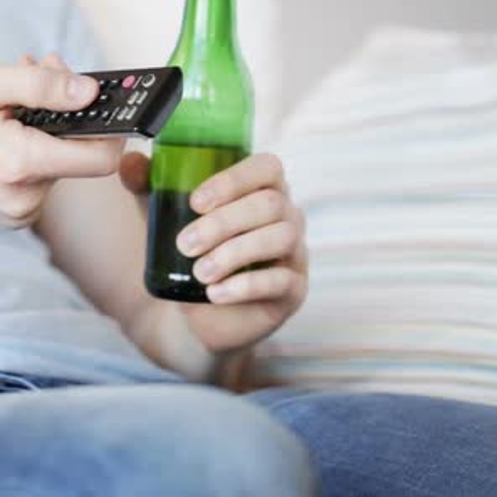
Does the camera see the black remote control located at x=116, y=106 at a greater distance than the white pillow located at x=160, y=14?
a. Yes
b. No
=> b.
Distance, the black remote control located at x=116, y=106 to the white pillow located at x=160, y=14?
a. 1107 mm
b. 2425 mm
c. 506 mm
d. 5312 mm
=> c.
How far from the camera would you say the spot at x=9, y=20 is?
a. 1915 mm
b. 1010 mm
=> b.
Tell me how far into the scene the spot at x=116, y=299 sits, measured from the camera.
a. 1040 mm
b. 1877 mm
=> a.
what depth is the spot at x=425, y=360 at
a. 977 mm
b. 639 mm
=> a.
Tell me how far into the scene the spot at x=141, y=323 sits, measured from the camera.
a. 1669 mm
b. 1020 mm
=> b.
